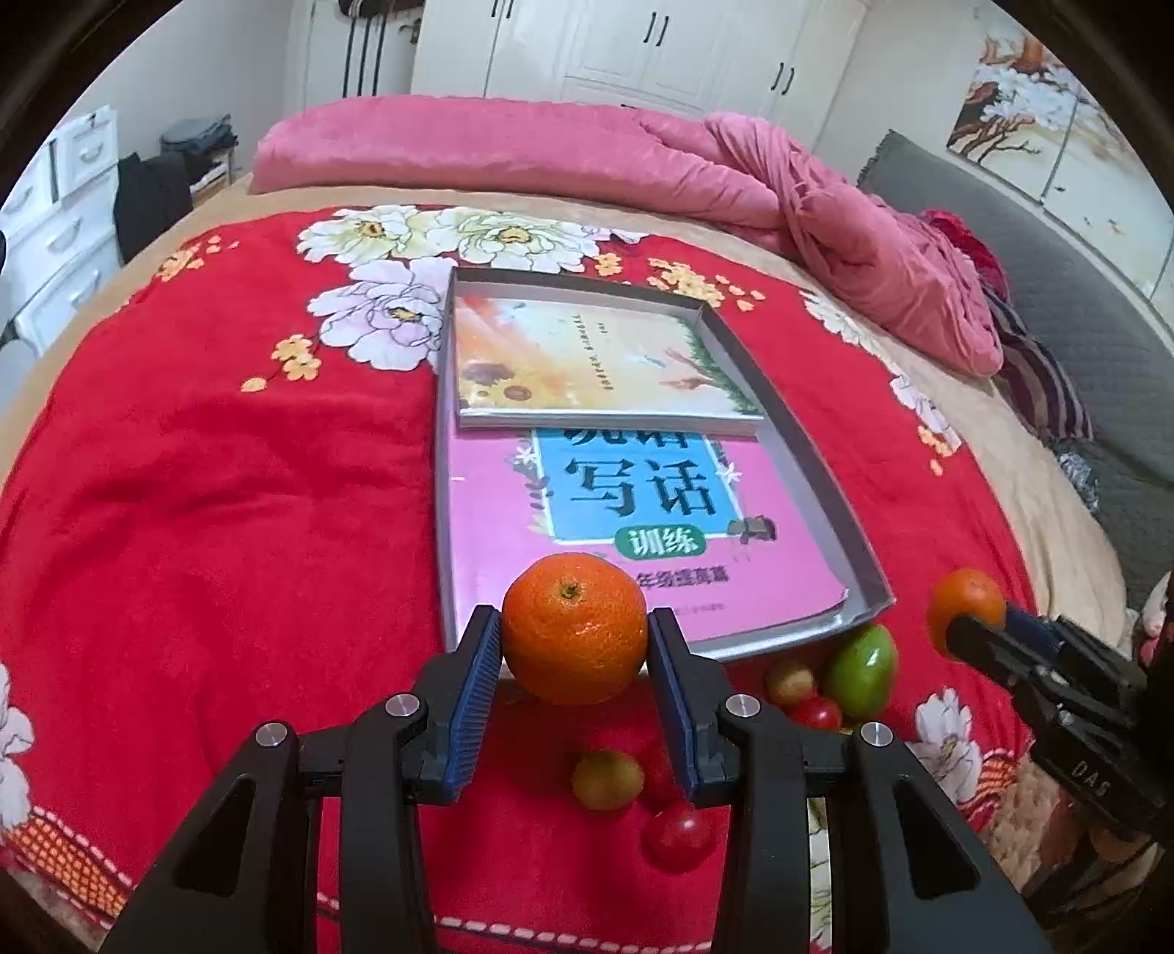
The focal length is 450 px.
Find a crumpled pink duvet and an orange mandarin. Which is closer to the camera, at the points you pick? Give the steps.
Crumpled pink duvet: pixel (843, 221), depth ≈ 50.2 cm
Orange mandarin: pixel (574, 646), depth ≈ 9.9 cm
Compare the depths: 9.9 < 50.2
Closer to the camera: orange mandarin
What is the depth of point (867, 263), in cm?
52.3
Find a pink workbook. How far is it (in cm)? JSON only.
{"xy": [637, 529], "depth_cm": 22.7}
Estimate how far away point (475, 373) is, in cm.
25.8
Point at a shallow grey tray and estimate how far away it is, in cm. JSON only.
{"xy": [816, 470], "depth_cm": 26.2}
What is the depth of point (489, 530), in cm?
20.7
